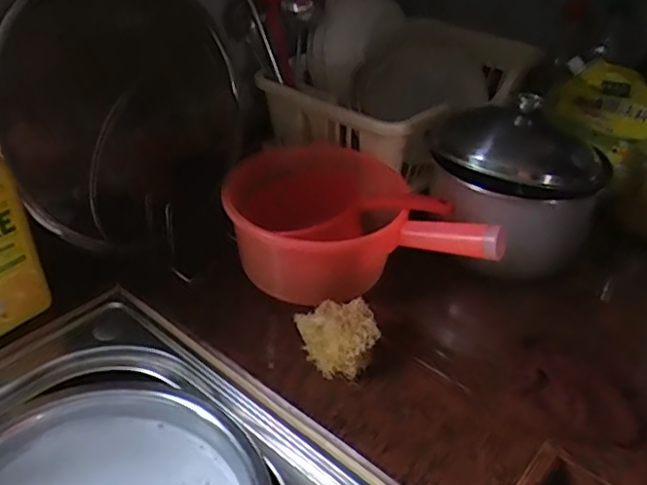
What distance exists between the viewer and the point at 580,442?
54.3 centimetres

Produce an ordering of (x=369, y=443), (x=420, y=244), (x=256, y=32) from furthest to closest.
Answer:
(x=256, y=32) > (x=420, y=244) > (x=369, y=443)

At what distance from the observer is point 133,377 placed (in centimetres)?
64.8

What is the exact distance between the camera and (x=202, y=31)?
764 millimetres

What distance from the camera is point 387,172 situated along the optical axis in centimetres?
74.2

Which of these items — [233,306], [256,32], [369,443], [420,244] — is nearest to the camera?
[369,443]

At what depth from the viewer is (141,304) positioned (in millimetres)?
709

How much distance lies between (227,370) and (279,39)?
0.507 metres

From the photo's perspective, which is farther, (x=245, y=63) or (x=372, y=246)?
(x=245, y=63)

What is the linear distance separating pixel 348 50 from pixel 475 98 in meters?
0.261

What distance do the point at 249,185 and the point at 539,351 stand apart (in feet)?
1.190

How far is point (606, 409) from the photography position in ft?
1.840

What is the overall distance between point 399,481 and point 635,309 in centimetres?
54.9

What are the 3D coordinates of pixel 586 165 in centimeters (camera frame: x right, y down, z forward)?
(30.0, -8.8, 68.0)

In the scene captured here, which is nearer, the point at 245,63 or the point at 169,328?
the point at 169,328

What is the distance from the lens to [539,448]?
54.3 cm

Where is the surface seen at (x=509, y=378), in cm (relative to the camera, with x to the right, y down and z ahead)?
(18.6, 13.6, 59.5)

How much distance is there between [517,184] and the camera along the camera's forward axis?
0.634 m

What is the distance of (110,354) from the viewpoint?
664mm

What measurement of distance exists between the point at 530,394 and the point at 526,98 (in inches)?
13.39

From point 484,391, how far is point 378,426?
11.7cm

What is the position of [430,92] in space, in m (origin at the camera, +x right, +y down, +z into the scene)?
(0.161, -0.227, 0.899)

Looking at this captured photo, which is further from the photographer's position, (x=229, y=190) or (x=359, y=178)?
(x=359, y=178)
